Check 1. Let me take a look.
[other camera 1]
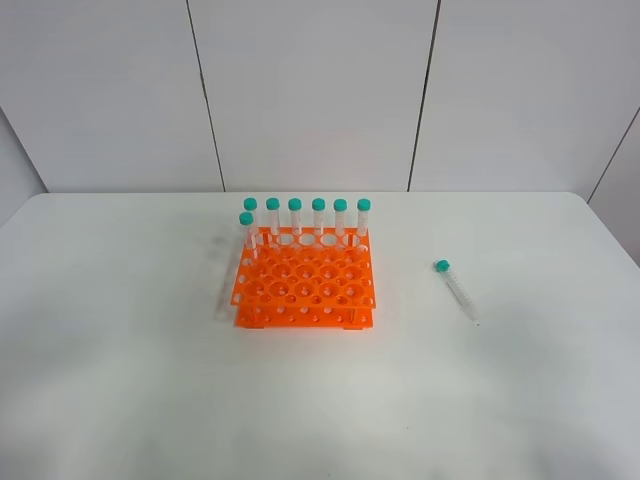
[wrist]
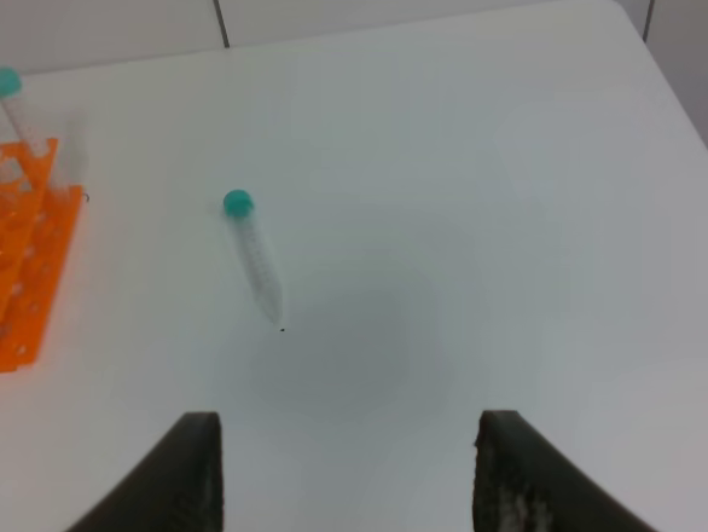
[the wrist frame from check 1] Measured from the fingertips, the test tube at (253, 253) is 39.3cm away.
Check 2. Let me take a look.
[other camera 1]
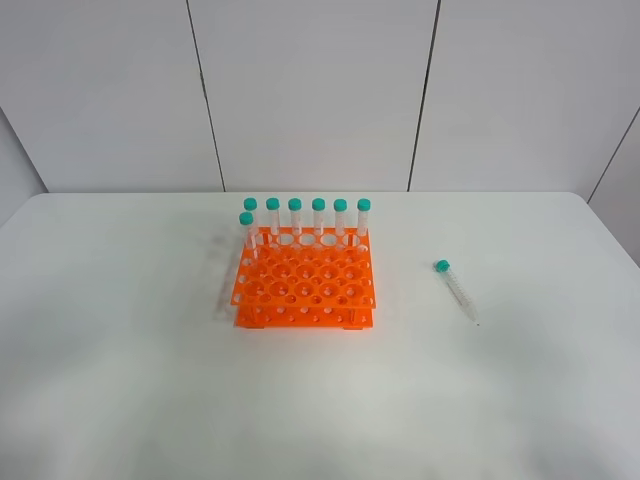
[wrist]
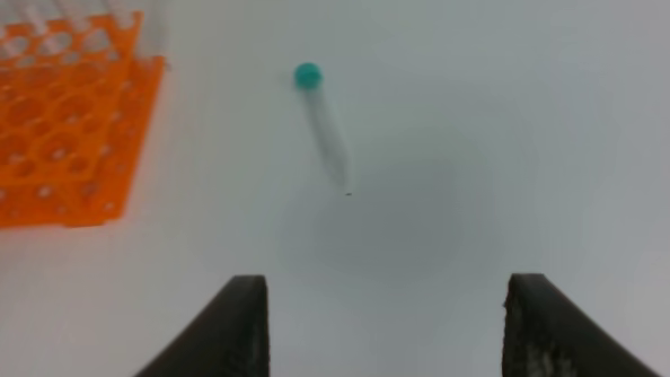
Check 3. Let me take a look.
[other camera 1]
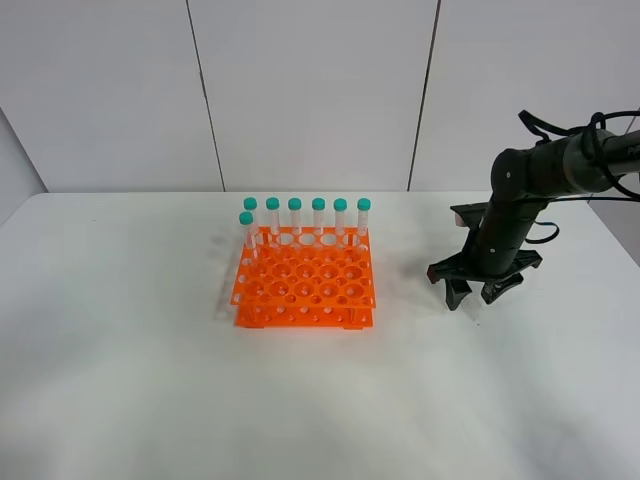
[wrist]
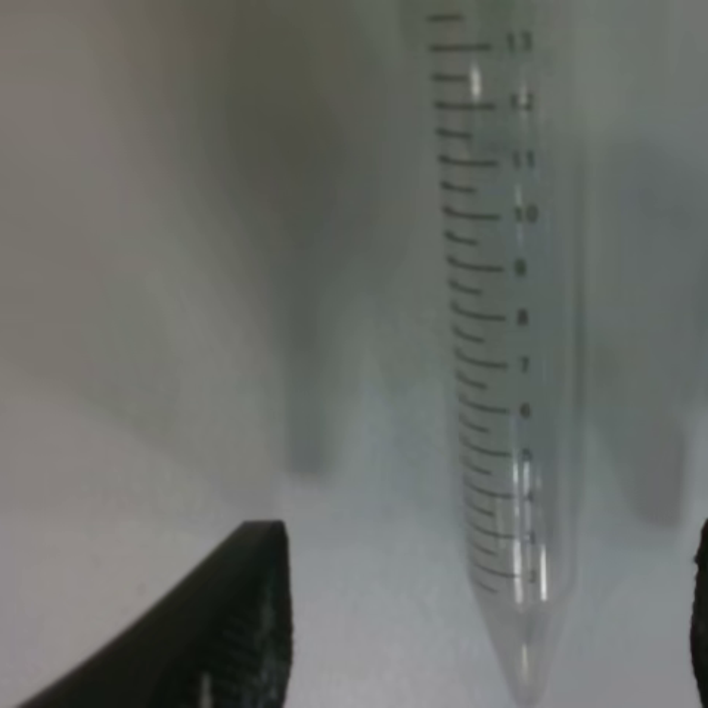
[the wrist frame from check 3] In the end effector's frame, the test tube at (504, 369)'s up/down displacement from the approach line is 2.3cm up.
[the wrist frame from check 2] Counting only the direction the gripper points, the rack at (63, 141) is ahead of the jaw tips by 33.4cm.
